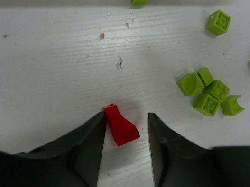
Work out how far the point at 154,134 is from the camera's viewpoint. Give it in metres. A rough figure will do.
0.10
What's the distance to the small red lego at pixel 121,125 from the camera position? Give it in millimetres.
146
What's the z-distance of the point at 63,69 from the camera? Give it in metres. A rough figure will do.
0.15
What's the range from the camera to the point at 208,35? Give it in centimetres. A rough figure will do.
18
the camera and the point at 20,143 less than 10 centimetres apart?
No.
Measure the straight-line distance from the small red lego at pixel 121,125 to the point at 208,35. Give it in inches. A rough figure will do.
5
